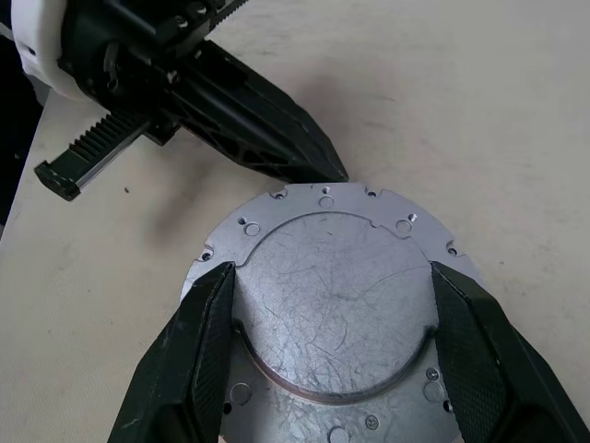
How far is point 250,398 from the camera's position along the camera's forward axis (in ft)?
0.288

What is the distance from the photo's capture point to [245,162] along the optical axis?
5.53 inches

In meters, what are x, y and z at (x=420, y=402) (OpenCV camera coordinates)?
(0.030, 0.043, 0.086)

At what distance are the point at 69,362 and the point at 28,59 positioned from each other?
0.107 m

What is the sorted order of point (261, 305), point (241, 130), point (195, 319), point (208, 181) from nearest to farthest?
point (195, 319) → point (261, 305) → point (241, 130) → point (208, 181)

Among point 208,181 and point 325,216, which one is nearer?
point 325,216

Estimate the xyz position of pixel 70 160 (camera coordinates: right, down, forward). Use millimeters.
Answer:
(-72, -19, 117)

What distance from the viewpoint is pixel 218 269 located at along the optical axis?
3.92 inches

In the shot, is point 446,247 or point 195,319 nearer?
point 195,319

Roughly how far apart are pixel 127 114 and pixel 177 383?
103mm

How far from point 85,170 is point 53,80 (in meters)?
0.037

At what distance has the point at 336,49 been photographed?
0.228 meters

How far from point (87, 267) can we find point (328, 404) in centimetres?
12.0

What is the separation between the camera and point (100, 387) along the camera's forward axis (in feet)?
0.421

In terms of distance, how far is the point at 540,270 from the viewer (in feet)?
0.477

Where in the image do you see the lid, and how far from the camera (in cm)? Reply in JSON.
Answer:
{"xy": [336, 305], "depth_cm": 9.7}

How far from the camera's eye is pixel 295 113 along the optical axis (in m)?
0.132

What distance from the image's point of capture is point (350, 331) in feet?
0.305
